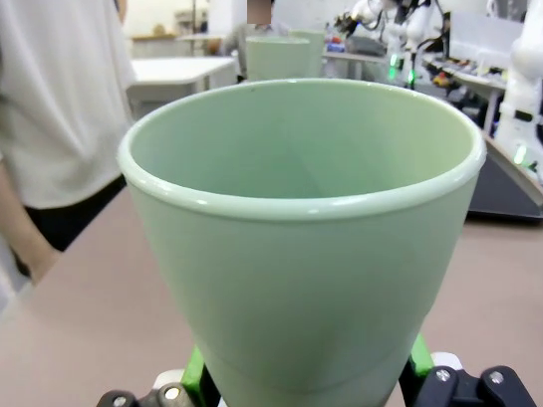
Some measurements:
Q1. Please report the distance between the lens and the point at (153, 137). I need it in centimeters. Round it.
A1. Approximately 9 cm.

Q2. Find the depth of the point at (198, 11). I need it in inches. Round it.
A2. Maybe 152 in.

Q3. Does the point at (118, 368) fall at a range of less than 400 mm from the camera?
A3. Yes

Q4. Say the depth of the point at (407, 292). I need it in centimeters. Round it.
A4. Close to 6 cm.

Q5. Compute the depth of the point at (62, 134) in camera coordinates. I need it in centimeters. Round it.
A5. Roughly 47 cm.

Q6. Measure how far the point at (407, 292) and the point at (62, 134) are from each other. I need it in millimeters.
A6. I'd say 537 mm.

